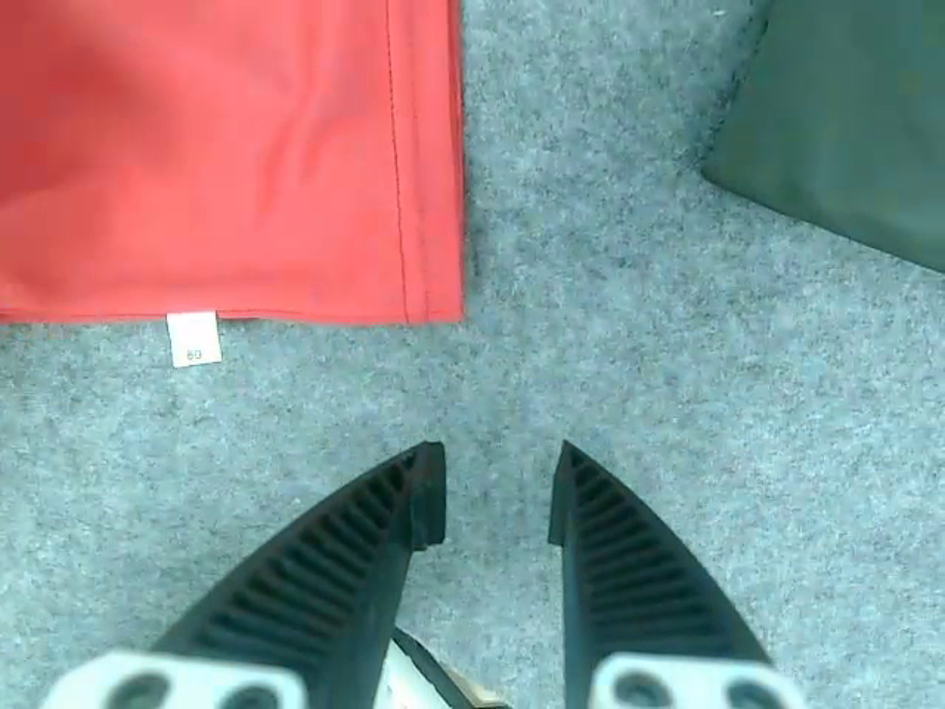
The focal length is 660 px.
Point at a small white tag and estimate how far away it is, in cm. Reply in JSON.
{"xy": [192, 336], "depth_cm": 21.9}
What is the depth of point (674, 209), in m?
0.21
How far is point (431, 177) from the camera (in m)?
0.20
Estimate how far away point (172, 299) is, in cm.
21.5
